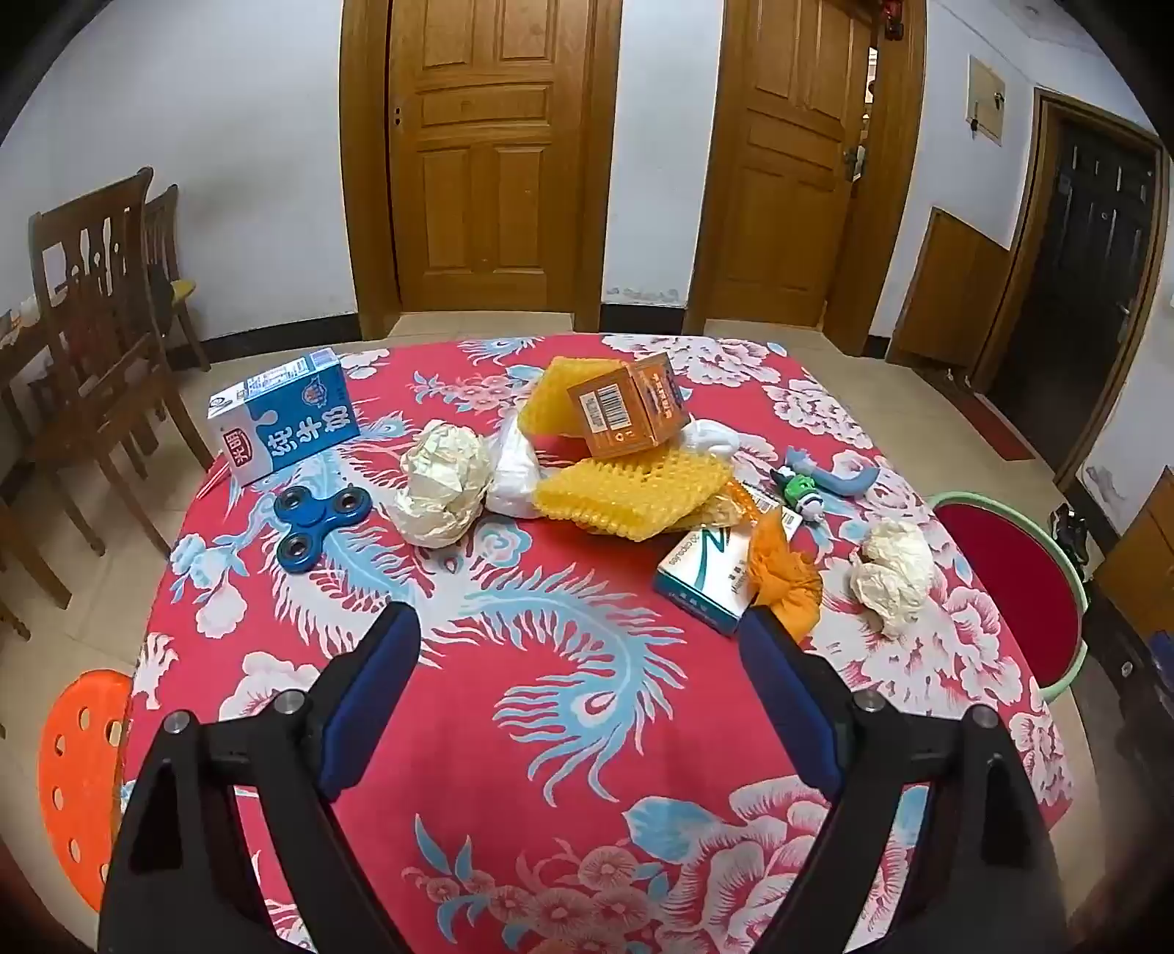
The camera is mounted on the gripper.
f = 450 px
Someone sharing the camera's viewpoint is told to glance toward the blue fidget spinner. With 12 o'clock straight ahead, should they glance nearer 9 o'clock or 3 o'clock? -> 9 o'clock.
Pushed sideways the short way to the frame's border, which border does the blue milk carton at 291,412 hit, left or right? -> Left.
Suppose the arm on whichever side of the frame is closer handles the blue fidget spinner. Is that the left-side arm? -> Yes.
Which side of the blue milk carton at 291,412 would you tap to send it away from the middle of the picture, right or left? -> Right.
